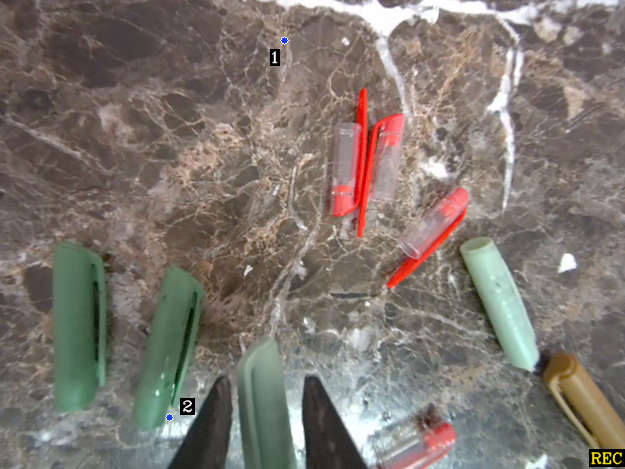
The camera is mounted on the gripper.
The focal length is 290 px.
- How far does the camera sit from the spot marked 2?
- 11.9 cm
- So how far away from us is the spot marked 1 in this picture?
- 12.4 cm
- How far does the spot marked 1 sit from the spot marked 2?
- 15.8 cm
